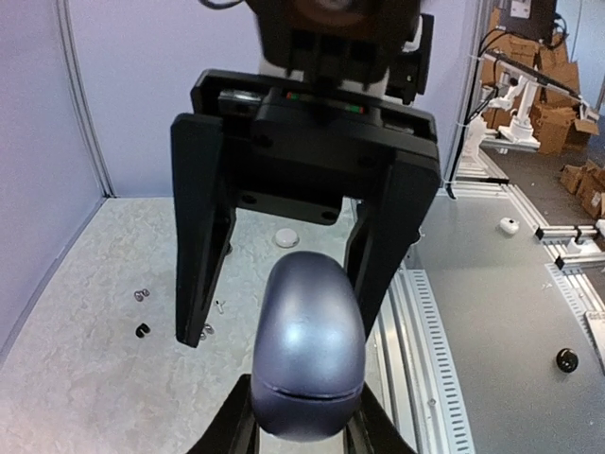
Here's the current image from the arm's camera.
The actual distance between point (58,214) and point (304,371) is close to 0.86 m.
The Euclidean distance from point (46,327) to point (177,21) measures 0.72 m.
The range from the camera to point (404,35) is 0.07 m.
